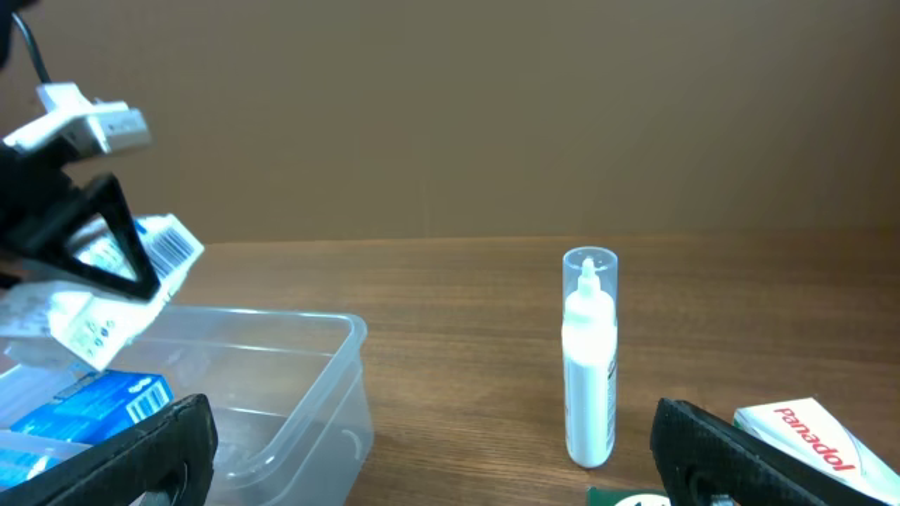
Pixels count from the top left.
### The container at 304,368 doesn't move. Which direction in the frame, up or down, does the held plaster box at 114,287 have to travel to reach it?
Down

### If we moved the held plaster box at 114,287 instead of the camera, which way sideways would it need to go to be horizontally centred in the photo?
Right

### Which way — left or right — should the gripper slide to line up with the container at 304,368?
Left

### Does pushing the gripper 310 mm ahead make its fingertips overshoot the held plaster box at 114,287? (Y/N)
Y

